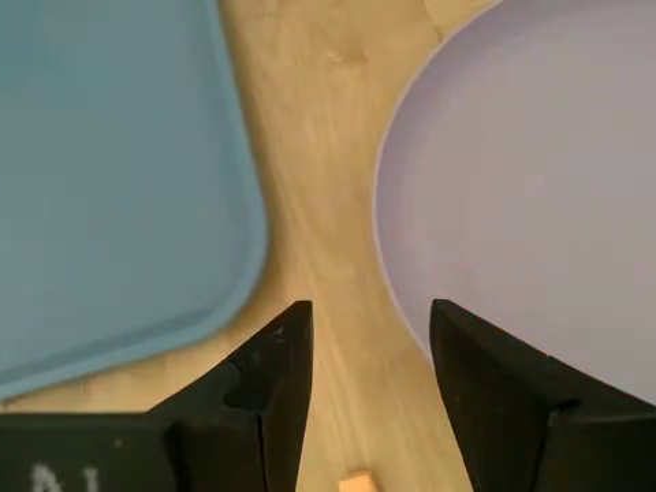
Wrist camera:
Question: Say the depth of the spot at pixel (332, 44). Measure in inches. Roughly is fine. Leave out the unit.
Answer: 12

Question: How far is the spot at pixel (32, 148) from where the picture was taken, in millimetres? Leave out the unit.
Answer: 365

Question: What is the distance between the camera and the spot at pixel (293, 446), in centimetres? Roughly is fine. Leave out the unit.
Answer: 8

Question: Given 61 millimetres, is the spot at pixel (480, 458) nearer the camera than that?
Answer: No.

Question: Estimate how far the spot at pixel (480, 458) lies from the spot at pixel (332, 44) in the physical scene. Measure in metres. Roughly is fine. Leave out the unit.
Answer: 0.29

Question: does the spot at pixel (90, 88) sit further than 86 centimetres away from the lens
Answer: No.

